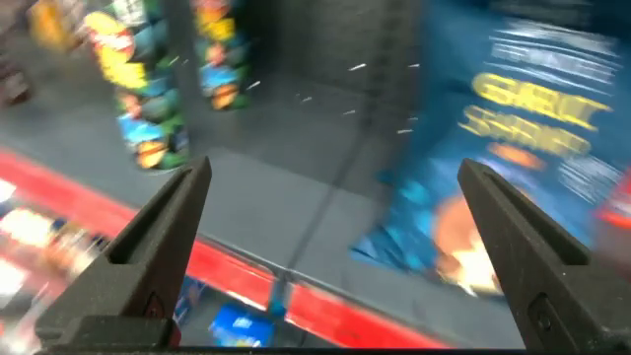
Estimate the distance between the camera and pixel column 50, row 40. Report lengths in cm.
=> 62.2
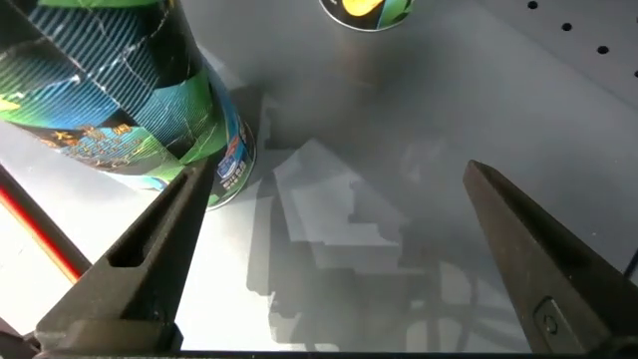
Estimate the distance between the camera and pixel column 120, row 127. Report lengths in cm.
=> 9.0
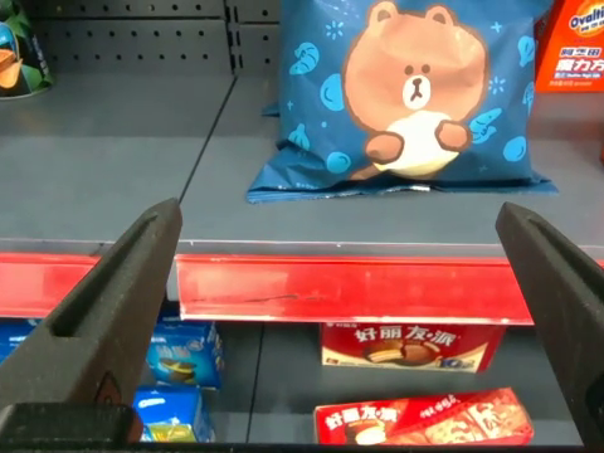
Estimate the distance between the camera and pixel column 568, row 330. Report lengths in cm.
=> 8.8
